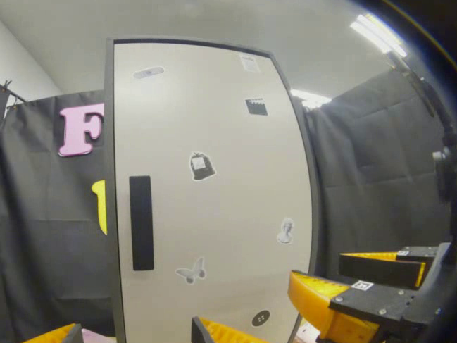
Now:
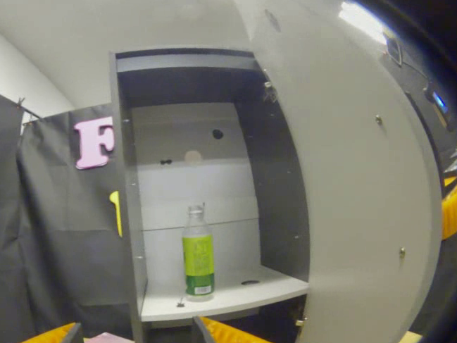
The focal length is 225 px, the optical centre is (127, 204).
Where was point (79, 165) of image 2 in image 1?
[61, 152]
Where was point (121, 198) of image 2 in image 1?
[107, 189]
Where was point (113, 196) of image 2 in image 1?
[96, 186]
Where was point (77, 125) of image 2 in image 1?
[63, 111]
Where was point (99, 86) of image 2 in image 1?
[91, 72]
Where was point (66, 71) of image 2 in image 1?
[56, 56]
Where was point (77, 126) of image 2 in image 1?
[62, 112]
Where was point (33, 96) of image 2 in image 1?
[20, 79]
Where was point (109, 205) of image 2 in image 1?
[91, 195]
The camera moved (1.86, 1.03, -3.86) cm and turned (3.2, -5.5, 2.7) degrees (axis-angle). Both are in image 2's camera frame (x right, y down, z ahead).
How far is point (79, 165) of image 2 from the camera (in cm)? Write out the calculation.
In image 1: (61, 152)
Lens distortion: too large to triangulate
Estimated depth ≈ 115.5 cm
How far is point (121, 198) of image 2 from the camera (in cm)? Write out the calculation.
In image 1: (107, 189)
Lens distortion: small
Without the rotation = (107, 189) rotated by (-3.2, 5.5, -2.7) degrees = (128, 202)
Parallax in x = 128 − 121 = 7 px, too small to triangulate
Estimated depth ≈ 37.1 cm
